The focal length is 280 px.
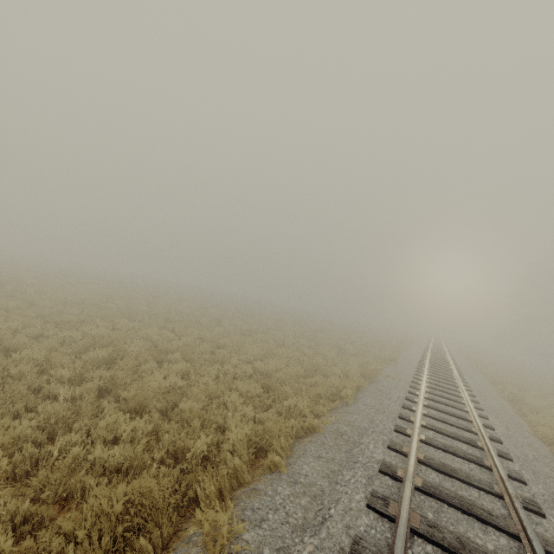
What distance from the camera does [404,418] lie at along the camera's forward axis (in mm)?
7625

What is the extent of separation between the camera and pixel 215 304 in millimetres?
30328

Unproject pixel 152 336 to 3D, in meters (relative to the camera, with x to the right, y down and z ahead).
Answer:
(-5.26, 2.51, 11.72)

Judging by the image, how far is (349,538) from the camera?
337cm

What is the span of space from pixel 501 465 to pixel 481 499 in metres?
1.42

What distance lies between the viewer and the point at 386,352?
20.7m

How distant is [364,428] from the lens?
696 centimetres

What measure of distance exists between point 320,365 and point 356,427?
19.2 feet

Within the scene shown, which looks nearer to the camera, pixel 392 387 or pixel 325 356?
pixel 392 387

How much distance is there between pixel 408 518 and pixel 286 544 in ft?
5.29

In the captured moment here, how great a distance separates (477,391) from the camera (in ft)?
44.3

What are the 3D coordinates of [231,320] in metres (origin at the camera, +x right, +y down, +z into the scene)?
(-3.44, 3.31, 20.97)

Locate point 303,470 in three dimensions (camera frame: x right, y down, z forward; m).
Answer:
(0.45, 3.31, 4.75)

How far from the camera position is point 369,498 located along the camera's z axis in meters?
4.09

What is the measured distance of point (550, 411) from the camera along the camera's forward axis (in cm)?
1325

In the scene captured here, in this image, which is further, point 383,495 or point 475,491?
point 475,491

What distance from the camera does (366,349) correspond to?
72.5ft

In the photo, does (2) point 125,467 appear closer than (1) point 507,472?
Yes

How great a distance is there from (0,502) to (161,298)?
22615mm

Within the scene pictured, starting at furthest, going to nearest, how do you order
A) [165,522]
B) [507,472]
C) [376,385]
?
[376,385] → [507,472] → [165,522]

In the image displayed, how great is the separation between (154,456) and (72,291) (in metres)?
17.8

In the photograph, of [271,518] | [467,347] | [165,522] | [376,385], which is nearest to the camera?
[165,522]

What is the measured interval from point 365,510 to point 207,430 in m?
2.96
